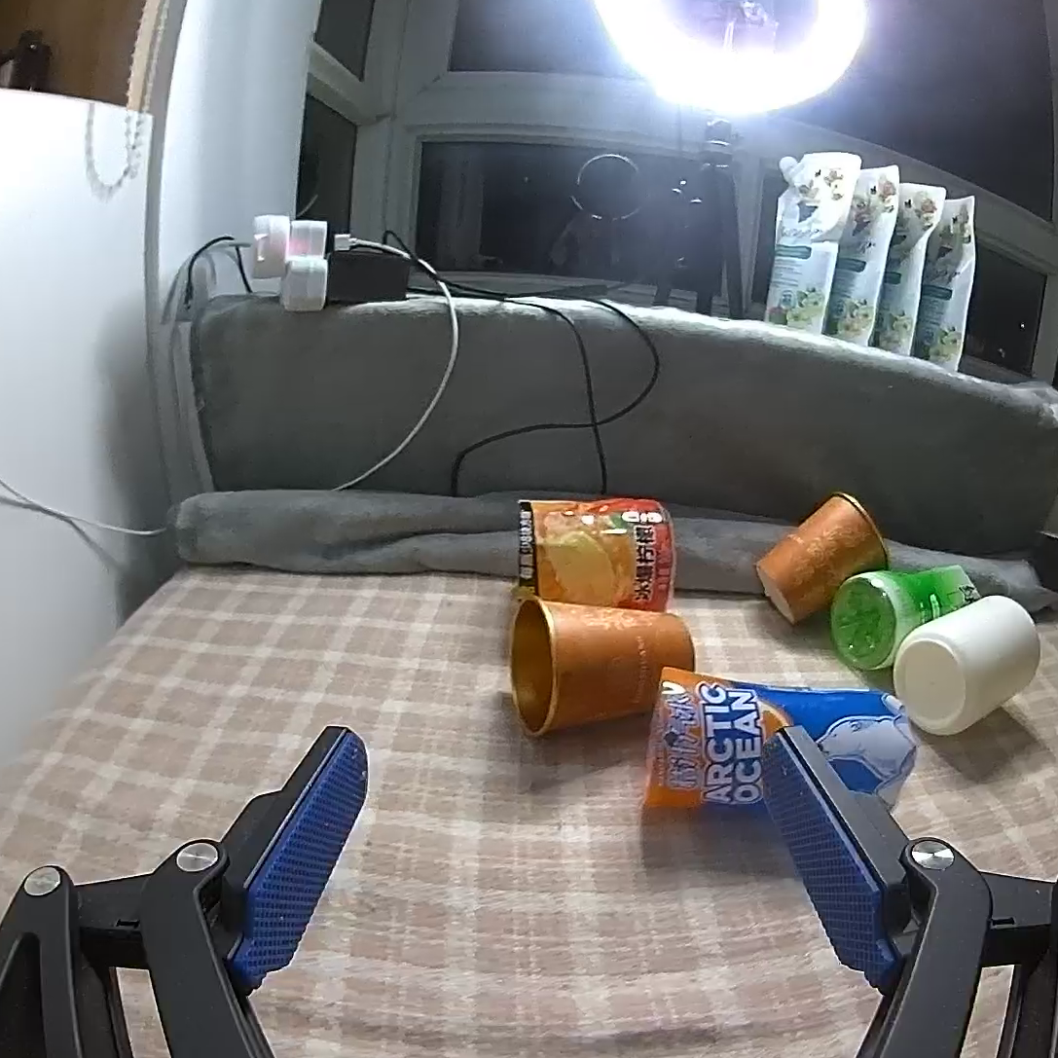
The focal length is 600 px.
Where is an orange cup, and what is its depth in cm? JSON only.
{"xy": [584, 666], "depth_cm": 28.1}
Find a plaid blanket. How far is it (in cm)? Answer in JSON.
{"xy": [514, 961], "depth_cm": 19.3}
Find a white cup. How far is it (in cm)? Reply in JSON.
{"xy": [963, 666], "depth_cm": 28.4}
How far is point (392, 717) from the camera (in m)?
0.309
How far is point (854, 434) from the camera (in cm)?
44.8
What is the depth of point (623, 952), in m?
0.199
